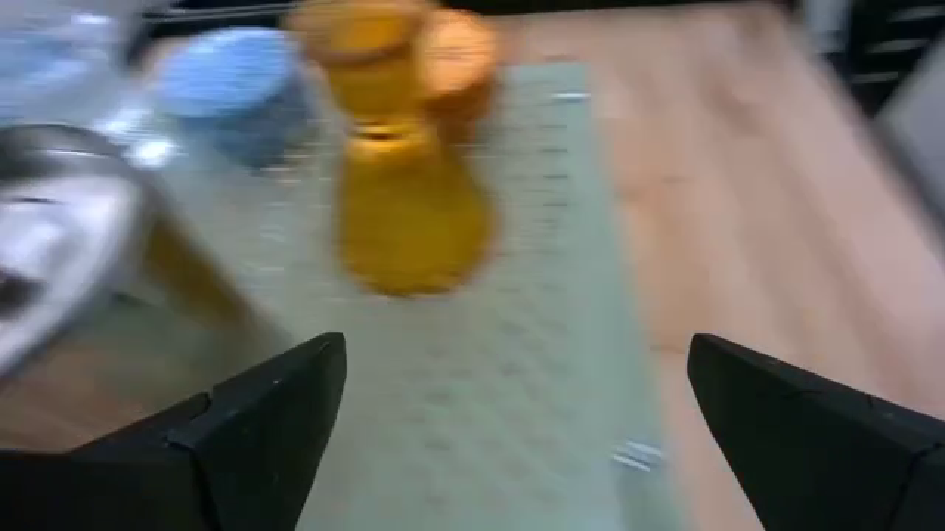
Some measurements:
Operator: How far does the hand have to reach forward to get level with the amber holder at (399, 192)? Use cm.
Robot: 6.4 centimetres.
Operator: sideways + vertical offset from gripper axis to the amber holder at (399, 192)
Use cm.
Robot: Left: 3.6 centimetres; up: 2.5 centimetres.
